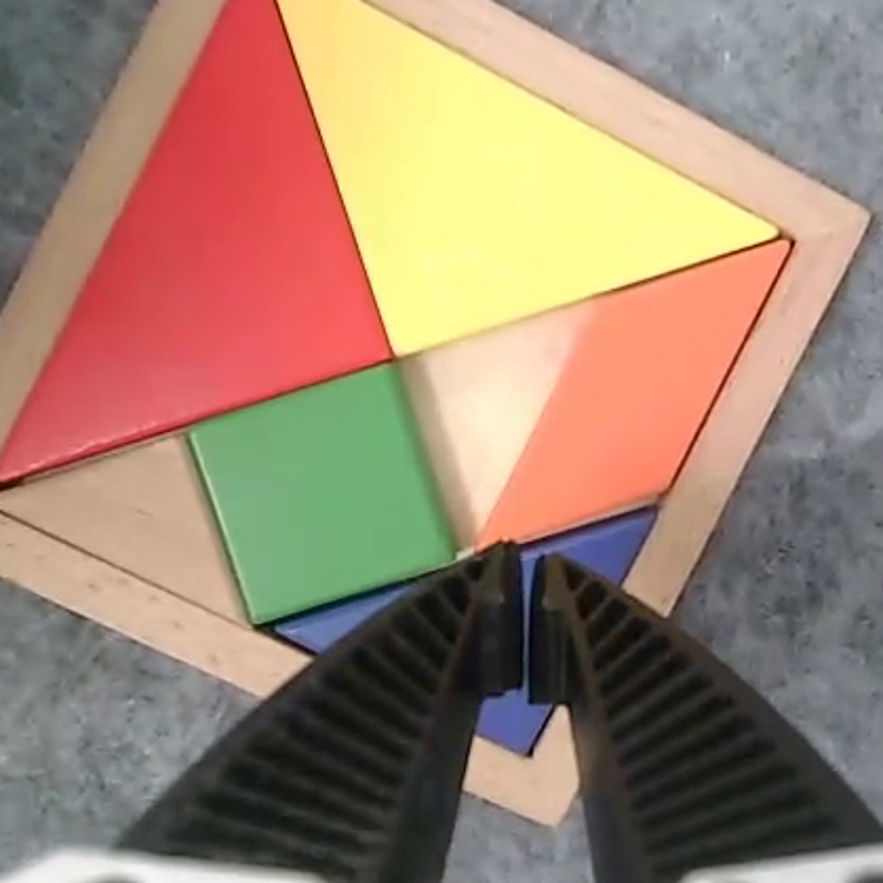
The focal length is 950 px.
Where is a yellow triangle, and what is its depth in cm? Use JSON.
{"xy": [481, 173], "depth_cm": 16.5}
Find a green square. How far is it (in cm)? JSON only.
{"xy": [319, 492], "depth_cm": 16.7}
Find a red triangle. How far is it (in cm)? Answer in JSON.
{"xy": [218, 279], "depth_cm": 16.6}
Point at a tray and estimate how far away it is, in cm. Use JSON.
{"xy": [822, 275], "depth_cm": 17.2}
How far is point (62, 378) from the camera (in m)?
0.163
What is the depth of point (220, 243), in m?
0.166
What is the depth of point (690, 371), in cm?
17.2
